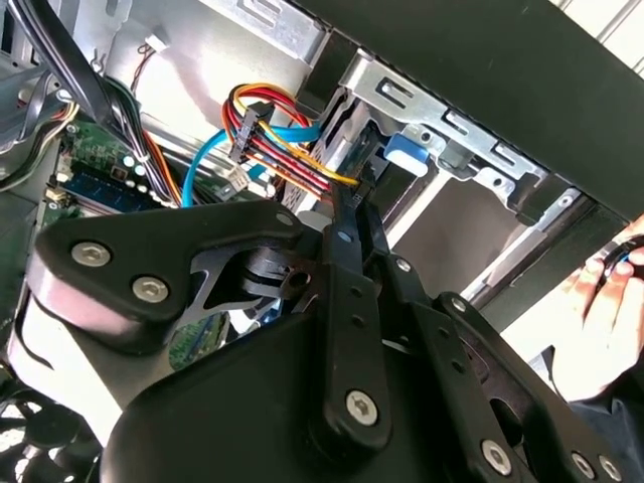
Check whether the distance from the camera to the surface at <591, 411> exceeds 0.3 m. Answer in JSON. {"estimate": true}
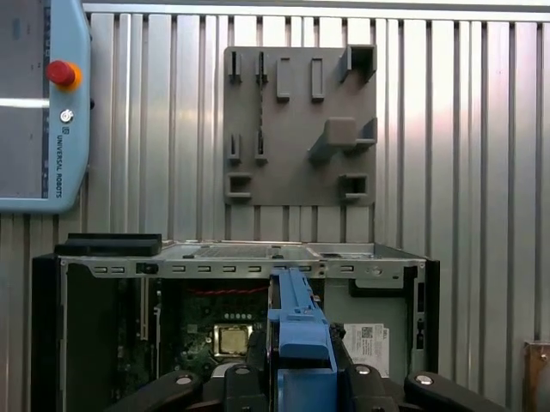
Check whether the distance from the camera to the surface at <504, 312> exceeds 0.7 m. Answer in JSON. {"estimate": false}
